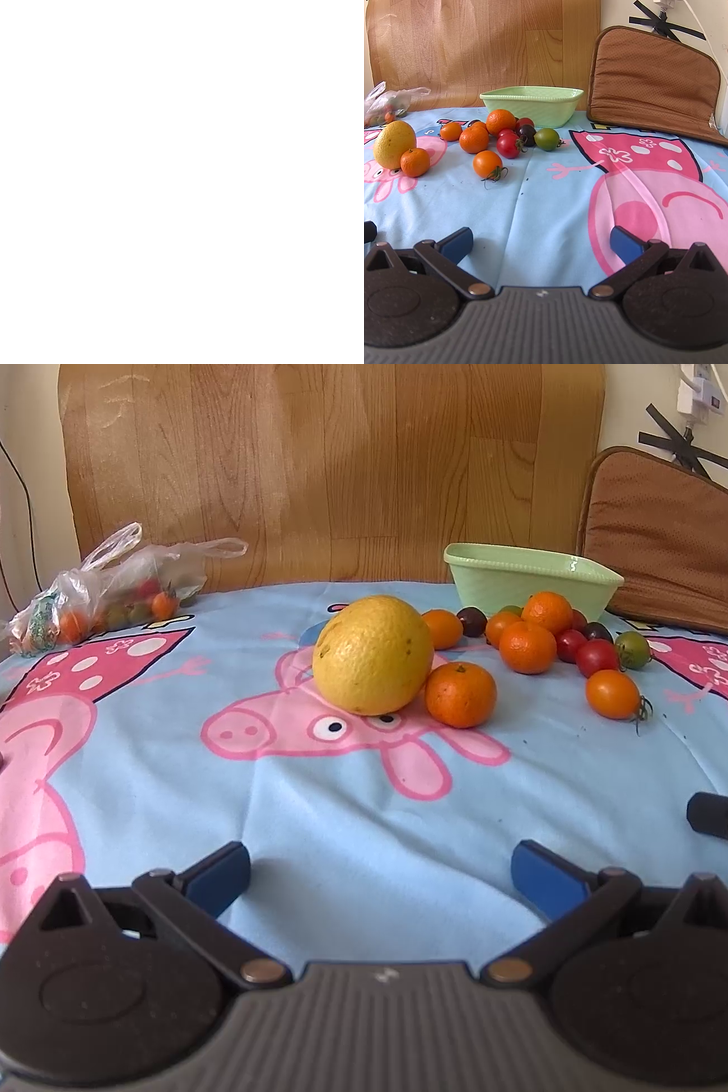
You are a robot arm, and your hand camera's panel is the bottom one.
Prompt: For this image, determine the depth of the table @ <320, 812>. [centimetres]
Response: 16.5 centimetres

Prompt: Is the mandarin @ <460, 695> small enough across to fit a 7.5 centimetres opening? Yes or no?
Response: yes

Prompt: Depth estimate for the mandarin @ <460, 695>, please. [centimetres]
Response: 19.8 centimetres

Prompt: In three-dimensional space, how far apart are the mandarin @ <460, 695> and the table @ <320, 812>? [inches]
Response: 3.4 inches

